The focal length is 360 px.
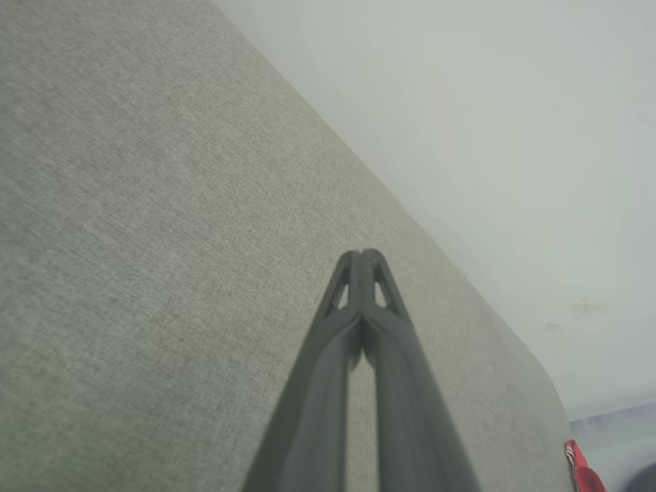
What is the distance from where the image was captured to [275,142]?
0.986 feet

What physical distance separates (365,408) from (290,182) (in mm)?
173

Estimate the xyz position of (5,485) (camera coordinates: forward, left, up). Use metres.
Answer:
(0.120, 0.101, -0.075)

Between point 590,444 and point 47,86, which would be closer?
point 47,86

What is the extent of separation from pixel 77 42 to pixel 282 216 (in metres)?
0.150

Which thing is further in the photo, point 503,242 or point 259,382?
point 503,242

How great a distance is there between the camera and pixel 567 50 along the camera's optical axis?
1.517 ft

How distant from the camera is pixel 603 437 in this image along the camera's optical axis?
3.485 ft

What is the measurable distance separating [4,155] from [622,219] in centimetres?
83.3

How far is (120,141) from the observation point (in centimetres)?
19.7

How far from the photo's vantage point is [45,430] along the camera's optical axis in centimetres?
13.1

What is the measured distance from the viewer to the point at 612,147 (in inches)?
20.97

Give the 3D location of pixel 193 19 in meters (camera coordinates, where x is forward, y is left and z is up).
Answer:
(0.309, 0.114, 0.193)

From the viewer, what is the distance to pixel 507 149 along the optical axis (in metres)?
0.570

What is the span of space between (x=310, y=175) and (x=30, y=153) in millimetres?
189

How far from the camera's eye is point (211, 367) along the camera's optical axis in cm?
17.7

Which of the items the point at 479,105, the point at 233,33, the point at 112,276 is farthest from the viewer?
the point at 479,105

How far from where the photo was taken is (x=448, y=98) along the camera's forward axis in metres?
0.538

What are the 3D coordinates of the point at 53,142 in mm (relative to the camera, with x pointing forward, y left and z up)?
(173, 123, 47)

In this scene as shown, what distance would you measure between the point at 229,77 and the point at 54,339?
0.774ft

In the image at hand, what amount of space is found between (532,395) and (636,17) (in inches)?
21.65

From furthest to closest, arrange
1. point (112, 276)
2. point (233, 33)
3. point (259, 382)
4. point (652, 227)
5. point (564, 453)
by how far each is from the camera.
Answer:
point (652, 227) → point (564, 453) → point (233, 33) → point (259, 382) → point (112, 276)

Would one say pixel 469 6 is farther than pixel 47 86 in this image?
Yes
